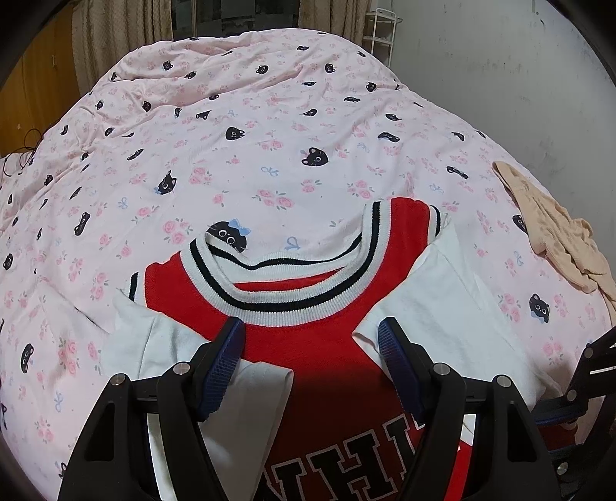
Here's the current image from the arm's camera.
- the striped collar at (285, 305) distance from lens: 0.123m
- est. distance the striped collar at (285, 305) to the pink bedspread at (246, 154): 0.189m
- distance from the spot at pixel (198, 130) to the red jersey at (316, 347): 0.340m
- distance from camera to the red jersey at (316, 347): 0.114m
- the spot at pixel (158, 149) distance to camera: 0.268m
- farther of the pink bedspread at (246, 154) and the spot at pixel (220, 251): the pink bedspread at (246, 154)
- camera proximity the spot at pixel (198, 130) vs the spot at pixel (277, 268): the spot at pixel (277, 268)
